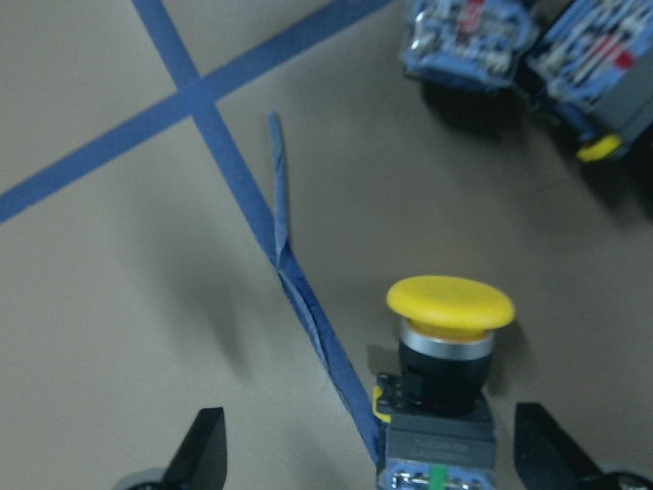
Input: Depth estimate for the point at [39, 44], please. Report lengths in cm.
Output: 18.0cm
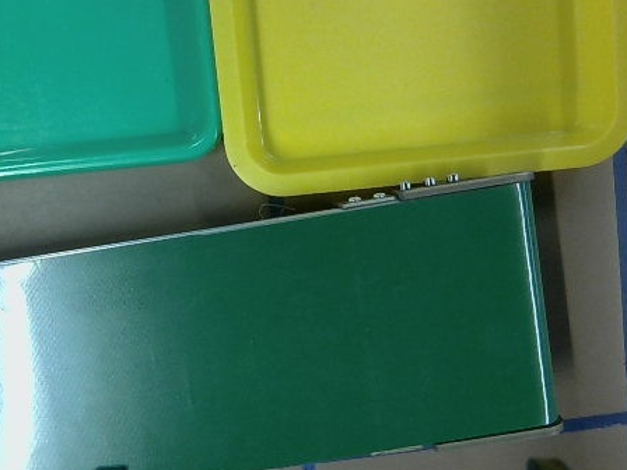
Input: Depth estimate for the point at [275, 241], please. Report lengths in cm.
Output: 38.4cm
